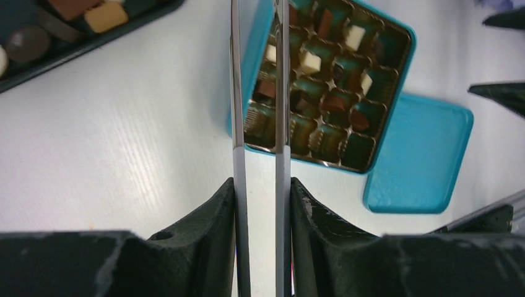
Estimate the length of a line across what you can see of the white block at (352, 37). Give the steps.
Actual span ≈ 2.7 cm
Endpoints: (348, 47), (358, 26)
Apparent span = √((358 − 348)² + (47 − 26)²) = 23 px
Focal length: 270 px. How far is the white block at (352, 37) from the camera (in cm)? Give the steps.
Distance from the camera = focal length × actual span / apparent span = 270 × 2.7 / 23 = 31.7 cm
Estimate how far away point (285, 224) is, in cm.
11.5
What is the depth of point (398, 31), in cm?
30.6
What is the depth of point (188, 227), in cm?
8.1
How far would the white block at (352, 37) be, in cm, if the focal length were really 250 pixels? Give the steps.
Distance from the camera = focal length × actual span / apparent span = 250 × 2.7 / 23 = 29.3 cm
